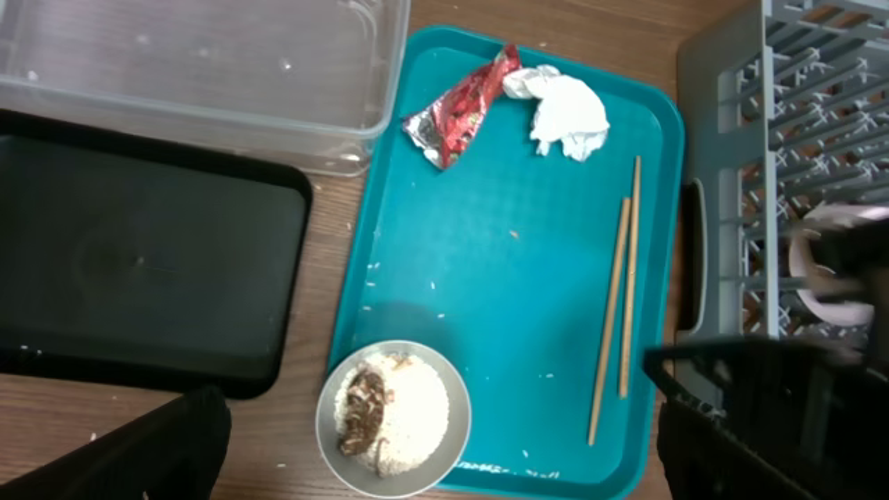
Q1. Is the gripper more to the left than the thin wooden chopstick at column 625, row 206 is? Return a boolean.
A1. True

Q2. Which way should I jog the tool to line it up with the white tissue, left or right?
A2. Pretty sure it's right.

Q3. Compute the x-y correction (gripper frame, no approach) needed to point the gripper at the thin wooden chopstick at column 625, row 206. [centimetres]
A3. It's 18.1 centimetres to the right and 8.7 centimetres down.

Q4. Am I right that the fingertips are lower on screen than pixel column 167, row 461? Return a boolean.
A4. False.

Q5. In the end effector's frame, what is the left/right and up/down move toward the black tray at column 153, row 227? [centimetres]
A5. The sideways and vertical offset from the gripper's axis to the black tray at column 153, row 227 is 24.2 centimetres to the left and 7.2 centimetres down.

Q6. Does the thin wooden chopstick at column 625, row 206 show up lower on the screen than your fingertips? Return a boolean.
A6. False.

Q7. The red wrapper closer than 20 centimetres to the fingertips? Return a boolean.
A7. False

